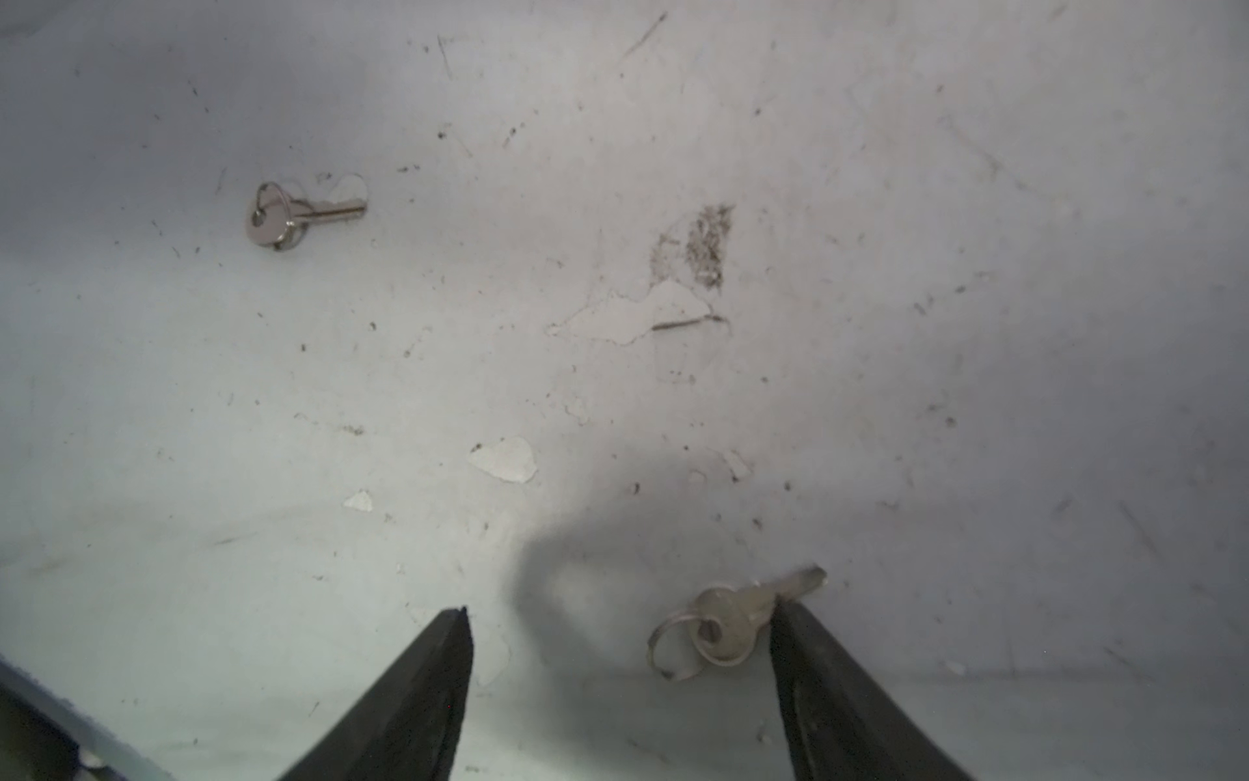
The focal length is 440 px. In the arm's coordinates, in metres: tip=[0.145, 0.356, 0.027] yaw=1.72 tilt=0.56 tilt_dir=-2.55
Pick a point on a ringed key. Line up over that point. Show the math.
Ringed key: pixel (734, 619)
Spot straight below the gripper: (624, 603)
Offset right in the picture ≈ 0.025 m
Offset up in the picture ≈ -0.001 m
Picture right, in the arm's axes = (cos(yaw), sin(yaw)) = (cos(1.72), sin(1.72)) = (-0.149, 0.989)
Picture up, in the arm's axes = (-sin(yaw), cos(yaw)) = (-0.989, -0.149)
Move = offset right × picture right + offset up × picture up = 0.025 × (-0.149, 0.989) + (-0.001) × (-0.989, -0.149) = (-0.003, 0.025) m
Goal = tip + move = (0.145, 0.356) + (-0.003, 0.025) = (0.142, 0.381) m
Length of the move = √((-0.003)² + 0.025²) = 0.025 m
Lined up to begin with (within 0.02 m)? 0.025 ≥ 0.02, so no
